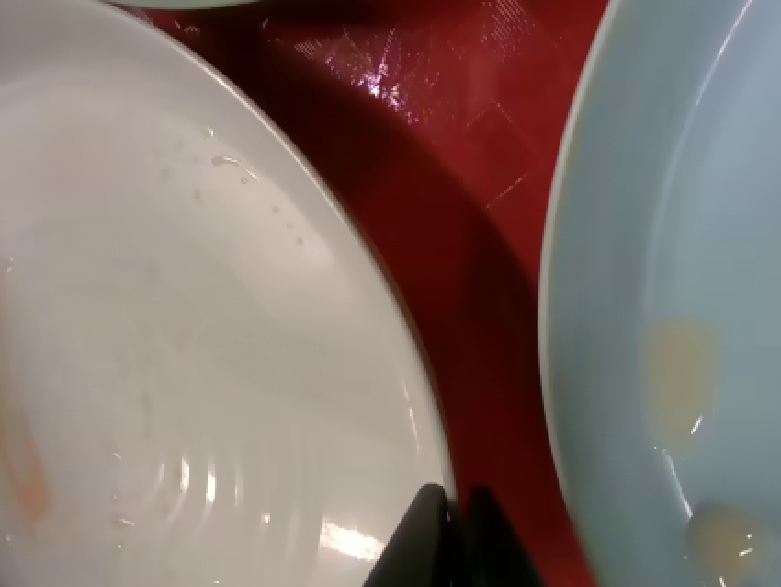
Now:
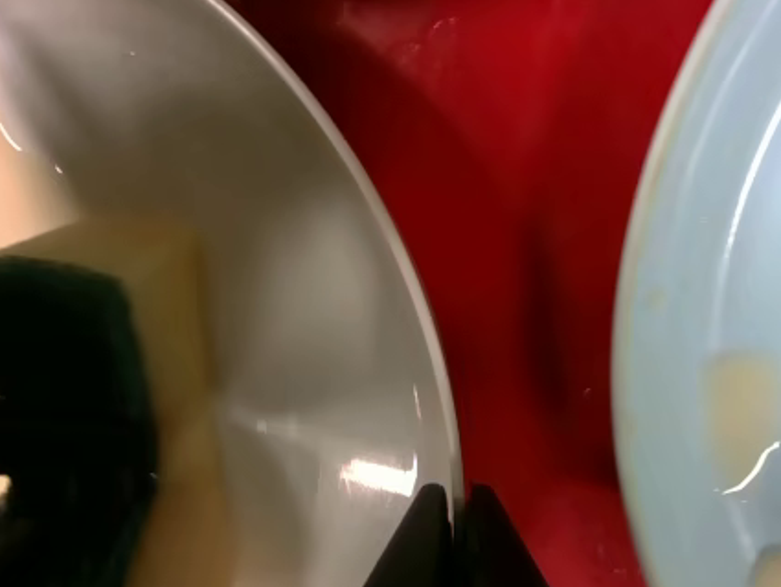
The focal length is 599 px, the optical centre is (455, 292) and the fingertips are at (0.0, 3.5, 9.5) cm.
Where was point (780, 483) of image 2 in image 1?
[715, 438]
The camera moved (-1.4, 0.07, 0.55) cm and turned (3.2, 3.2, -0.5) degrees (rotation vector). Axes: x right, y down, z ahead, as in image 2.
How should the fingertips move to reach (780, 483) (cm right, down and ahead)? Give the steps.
In image 1: (715, 438)
Lens distortion: small
Without the rotation = (715, 438) rotated by (-3.2, -3.2, 0.5) degrees = (678, 472)
Disparity in x = 678 - 780 = -102 px
Pixels from centre = 678 - 455 = 223 px
Depth = (focal length * move right - pixels from centre * move ahead) / disparity = (599 * (-1.4) - 223 * 0.55) / (-102) = (-838.6 - 122.65) / (-102) = -961.25 / (-102) = 9.4 cm
Right of the camera = (x - centre x) * depth / focal length = (780 - 455) * 9.4 / 599 = 5.1 cm
Down from the camera = (y - centre y) * depth / focal length = (483 - 292) * 9.4 / 599 = 3.0 cm
Offset = (right, down, depth) - fingertips = (5.1, 3.0, 9.4) - (0.0, 3.5, 9.5) = (5.1, -0.5, -0.1) cm
Would the fingertips close on that exact spot? no
